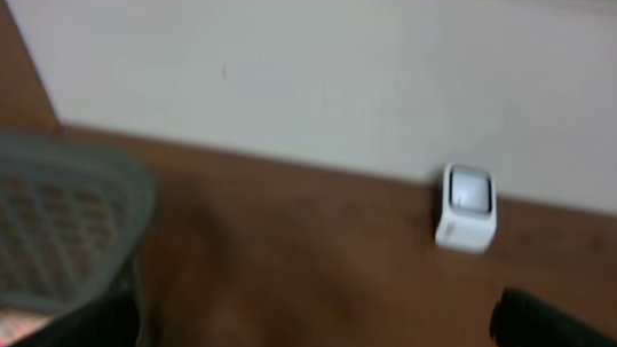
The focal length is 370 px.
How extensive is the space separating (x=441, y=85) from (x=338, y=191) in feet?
0.826

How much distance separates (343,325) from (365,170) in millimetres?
309

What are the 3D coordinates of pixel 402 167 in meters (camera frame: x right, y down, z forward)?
(0.177, -0.011, 0.701)

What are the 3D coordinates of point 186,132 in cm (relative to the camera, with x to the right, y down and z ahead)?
(-23.7, -8.0, 72.2)

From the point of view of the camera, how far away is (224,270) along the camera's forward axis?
54.6cm

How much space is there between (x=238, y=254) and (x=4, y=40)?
51.9 cm

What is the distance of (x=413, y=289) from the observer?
0.553 meters

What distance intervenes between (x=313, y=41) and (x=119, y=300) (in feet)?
1.734

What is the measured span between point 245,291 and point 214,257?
2.96 inches

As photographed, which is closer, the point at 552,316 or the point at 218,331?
the point at 552,316

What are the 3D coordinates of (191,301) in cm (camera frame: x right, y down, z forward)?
(-16.0, 17.5, 50.7)

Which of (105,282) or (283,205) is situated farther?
(283,205)

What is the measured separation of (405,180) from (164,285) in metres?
0.463

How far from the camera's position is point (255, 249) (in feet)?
1.896

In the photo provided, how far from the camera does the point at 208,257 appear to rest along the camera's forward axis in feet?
1.837

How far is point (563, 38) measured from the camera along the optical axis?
1.663 ft

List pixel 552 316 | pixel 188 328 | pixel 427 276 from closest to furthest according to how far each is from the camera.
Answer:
pixel 552 316
pixel 188 328
pixel 427 276

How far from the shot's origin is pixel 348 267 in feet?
1.867

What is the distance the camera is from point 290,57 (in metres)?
0.586

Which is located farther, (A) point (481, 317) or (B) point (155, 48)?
(B) point (155, 48)

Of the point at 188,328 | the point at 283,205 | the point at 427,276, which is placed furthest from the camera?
the point at 283,205

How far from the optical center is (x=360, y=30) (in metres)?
0.540

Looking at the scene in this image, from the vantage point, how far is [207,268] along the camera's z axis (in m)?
0.545
